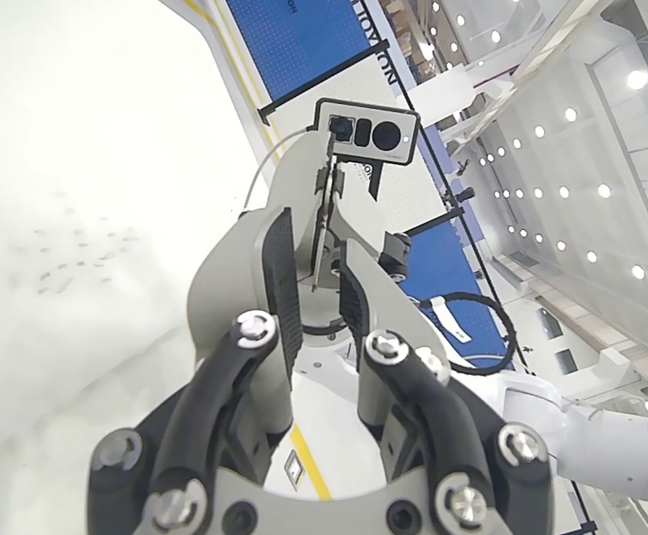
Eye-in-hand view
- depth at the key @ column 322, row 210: 6 inches
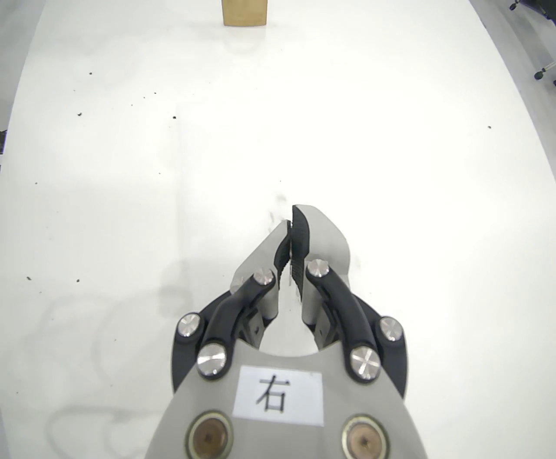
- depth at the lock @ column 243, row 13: 8 inches
